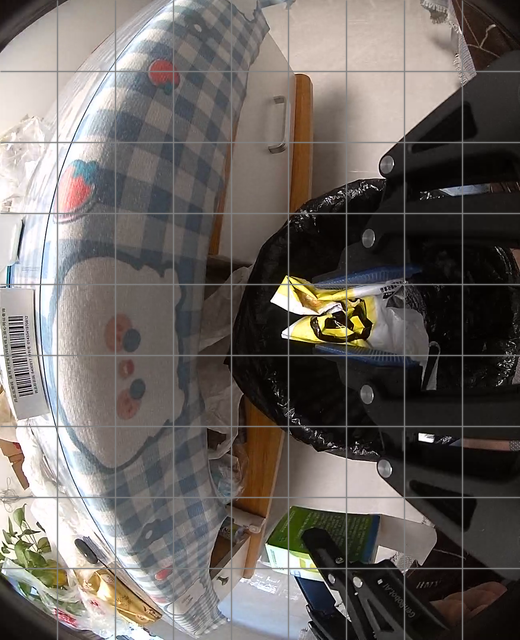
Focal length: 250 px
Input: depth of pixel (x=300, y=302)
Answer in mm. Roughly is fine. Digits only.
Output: 115
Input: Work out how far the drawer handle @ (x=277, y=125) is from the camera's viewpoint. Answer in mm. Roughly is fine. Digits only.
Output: 252
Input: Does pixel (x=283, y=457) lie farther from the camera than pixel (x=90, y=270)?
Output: yep
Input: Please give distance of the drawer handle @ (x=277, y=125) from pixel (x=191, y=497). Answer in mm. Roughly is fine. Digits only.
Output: 405
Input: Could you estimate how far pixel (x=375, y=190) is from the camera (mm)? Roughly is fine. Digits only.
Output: 193
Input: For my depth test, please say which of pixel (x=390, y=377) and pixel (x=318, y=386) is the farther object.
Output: pixel (x=318, y=386)
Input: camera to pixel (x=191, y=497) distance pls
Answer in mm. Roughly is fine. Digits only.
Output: 143
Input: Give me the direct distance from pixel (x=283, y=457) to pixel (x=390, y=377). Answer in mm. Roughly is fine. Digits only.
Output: 569
